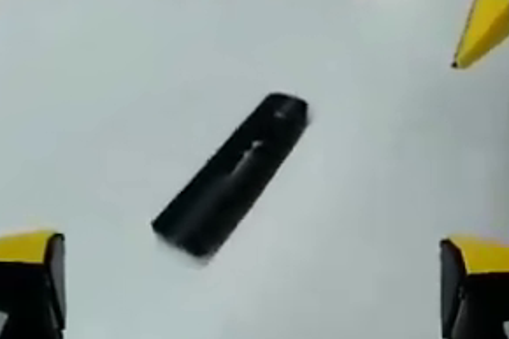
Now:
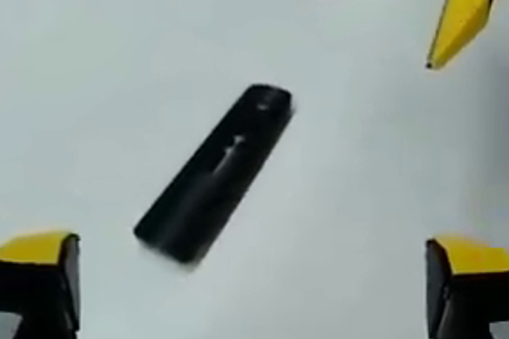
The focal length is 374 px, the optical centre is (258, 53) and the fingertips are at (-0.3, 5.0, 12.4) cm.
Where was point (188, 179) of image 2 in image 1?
[206, 180]
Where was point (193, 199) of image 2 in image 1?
[211, 198]
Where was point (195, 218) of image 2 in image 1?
[212, 216]
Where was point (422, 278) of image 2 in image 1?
[436, 278]
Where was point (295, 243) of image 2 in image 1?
[307, 243]
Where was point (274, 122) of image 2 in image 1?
[290, 129]
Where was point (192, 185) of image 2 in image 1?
[210, 185]
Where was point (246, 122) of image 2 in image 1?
[264, 128]
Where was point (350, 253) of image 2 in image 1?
[362, 255]
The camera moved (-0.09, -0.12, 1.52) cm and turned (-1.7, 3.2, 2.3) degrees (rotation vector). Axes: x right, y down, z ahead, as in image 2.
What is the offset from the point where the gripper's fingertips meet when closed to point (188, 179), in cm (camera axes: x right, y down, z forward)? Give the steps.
Same point in image 1: (206, 180)
Lens distortion: small
Corrected for the turn = (206, 180) rotated by (1.7, -3.2, -2.3) degrees = (190, 171)
Parallax in y = 171 - 179 = -8 px, too small to triangulate
Estimated depth: about 21.5 cm
Right of the camera: about -4.2 cm
Down from the camera: about 7.7 cm
Offset = (right, down, depth) - fingertips = (-4.2, 7.7, 21.5) - (-0.3, 5.0, 12.4) = (-3.9, 2.7, 9.1) cm
Between the fingers? no
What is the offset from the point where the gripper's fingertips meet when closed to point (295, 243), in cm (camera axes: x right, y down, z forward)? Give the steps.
Same point in image 1: (307, 243)
Lens distortion: large, but it mostly cancels out here
Corrected for the turn = (307, 243) rotated by (1.7, -3.2, -2.3) degrees = (293, 226)
Parallax in y = 226 - 243 = -17 px
Pixels from centre = 226 - 53 = 173 px
Depth = (focal length * move down - pixels from centre * move ahead) / parallax = (374 * (-0.12) - 173 * 1.52) / (-17) = (-44.88 - 262.96) / (-17) = -307.84 / (-17) = 18.1 cm
Right of the camera: about 2.0 cm
Down from the camera: about 10.2 cm
Offset = (right, down, depth) - fingertips = (2.0, 10.2, 18.1) - (-0.3, 5.0, 12.4) = (2.3, 5.2, 5.7) cm
Between the fingers? no
